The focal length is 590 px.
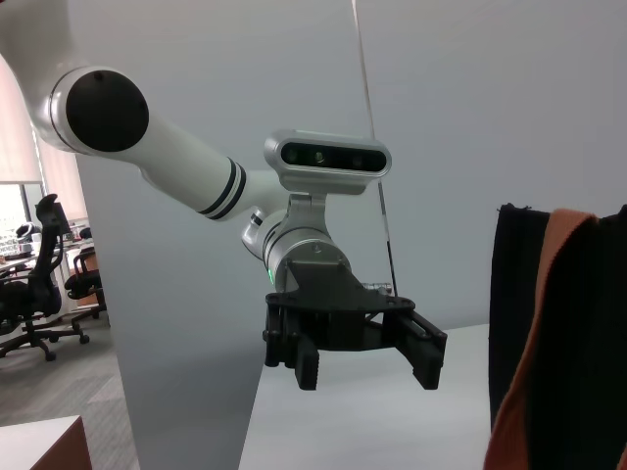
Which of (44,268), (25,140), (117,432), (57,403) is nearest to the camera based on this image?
(117,432)

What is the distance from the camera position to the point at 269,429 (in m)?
0.578

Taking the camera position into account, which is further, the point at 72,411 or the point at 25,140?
the point at 25,140

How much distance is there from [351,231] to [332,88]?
191 millimetres

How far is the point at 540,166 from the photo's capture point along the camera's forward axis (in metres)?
0.793

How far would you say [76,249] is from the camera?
4.966 metres

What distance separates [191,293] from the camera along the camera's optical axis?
0.817 metres

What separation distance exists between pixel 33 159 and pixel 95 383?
2904mm

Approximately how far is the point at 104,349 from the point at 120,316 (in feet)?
10.172

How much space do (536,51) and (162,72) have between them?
487 millimetres

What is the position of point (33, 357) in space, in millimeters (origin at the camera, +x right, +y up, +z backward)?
(-1787, -759, -3739)

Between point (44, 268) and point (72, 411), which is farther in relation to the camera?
point (44, 268)

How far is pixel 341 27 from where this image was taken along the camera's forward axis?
0.772 metres

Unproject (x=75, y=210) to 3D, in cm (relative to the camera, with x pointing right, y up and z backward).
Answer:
(-215.7, 23.4, -528.1)

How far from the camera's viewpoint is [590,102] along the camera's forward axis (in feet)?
2.566

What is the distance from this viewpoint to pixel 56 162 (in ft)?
17.018

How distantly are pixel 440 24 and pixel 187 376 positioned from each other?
582 mm

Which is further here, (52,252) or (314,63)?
(52,252)

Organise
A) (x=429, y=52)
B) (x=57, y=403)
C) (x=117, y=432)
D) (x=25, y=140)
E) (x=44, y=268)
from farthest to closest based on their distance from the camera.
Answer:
(x=25, y=140), (x=44, y=268), (x=57, y=403), (x=117, y=432), (x=429, y=52)

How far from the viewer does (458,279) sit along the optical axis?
0.811 metres

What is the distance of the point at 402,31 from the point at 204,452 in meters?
0.636

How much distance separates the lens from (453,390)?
1.984ft

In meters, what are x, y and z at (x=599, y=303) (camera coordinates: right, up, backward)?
(0.130, -0.031, -0.279)
